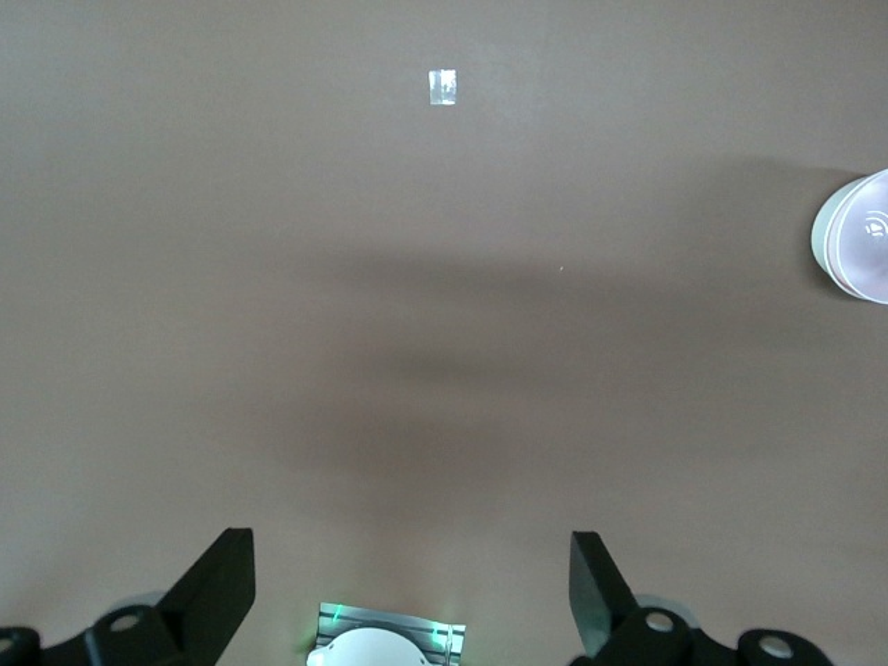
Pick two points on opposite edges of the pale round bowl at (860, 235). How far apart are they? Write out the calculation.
Actual size ≈ 9.9 cm
Edge pixels: (848, 183), (848, 293)
Apparent size = 293 - 183 = 110 px
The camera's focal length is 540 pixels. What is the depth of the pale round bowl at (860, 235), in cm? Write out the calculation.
Distance from the camera = focal length × actual size / apparent size = 540 × 9.9 / 110 = 48.6 cm
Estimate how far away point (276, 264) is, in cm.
57.1
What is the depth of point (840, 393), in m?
0.57
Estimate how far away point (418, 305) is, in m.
0.57
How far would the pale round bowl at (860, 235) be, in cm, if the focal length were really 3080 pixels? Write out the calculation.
Distance from the camera = focal length × actual size / apparent size = 3080 × 9.9 / 110 = 277.2 cm
